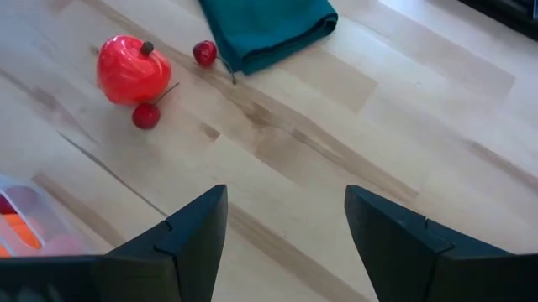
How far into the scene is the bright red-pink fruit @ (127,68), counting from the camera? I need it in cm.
~21.6 cm.
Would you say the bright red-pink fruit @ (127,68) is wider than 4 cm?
Yes.
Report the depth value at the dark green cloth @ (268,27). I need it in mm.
~271 mm.
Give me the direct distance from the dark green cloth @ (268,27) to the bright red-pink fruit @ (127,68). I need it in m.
~0.137 m.
